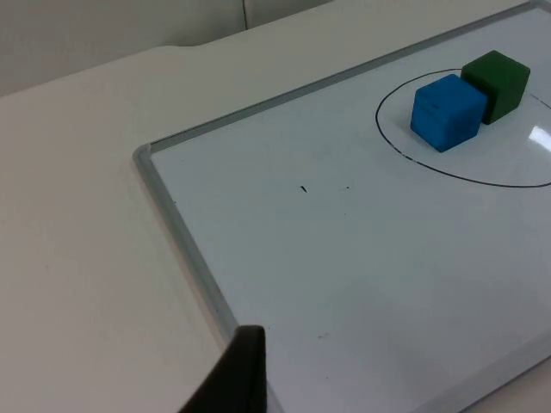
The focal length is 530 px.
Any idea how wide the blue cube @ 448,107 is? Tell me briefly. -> About 0.080 m, judging by the image.
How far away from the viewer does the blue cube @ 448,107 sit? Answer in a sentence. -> That's 0.513 m.
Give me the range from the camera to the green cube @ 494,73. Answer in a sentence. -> Its depth is about 0.543 m.
